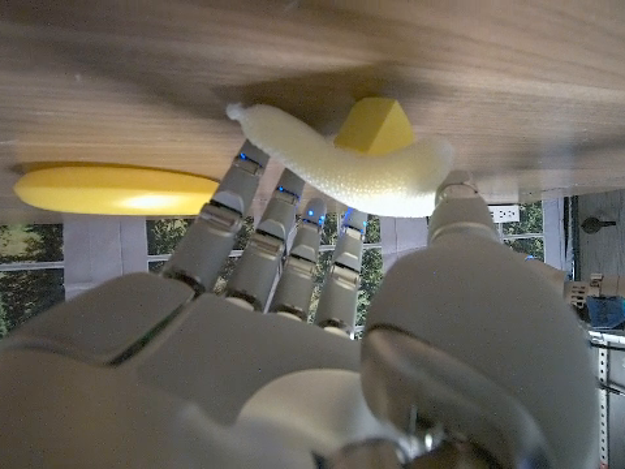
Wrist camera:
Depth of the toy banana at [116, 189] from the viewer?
Around 229mm.
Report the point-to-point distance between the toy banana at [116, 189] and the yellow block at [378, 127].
~204mm
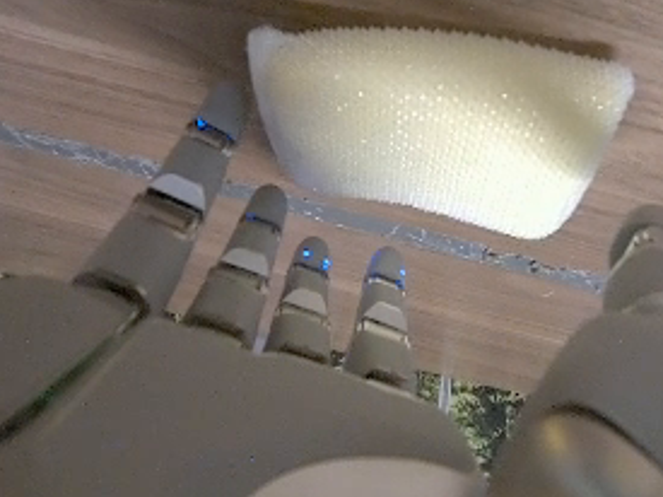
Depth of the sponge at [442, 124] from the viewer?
Around 153mm.
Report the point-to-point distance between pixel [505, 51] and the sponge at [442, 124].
~25mm
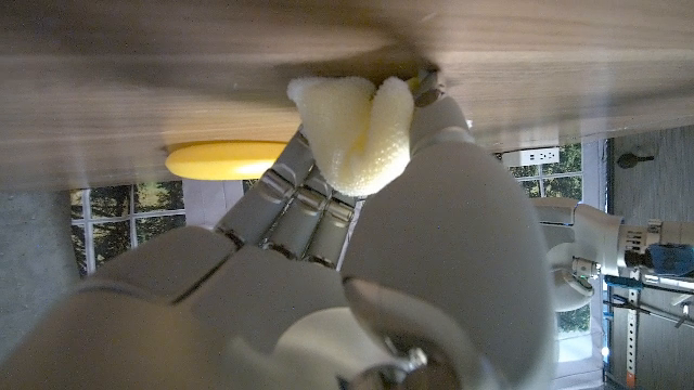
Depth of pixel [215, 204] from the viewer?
Around 775mm.
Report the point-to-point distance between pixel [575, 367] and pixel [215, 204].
~2175mm
